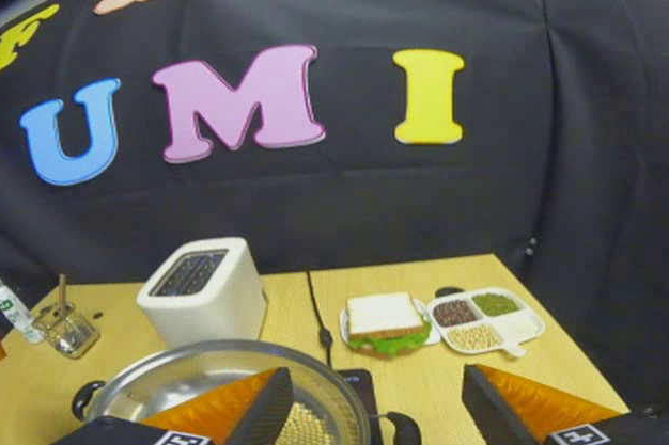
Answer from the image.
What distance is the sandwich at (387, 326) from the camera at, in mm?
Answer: Approximately 399mm.
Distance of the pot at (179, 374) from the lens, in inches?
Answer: Approximately 12in.
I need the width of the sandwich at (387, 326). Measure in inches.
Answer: Approximately 4in.
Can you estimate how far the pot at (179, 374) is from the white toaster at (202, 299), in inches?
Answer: Approximately 4in.
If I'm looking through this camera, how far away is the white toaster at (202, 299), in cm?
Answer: Approximately 33cm.
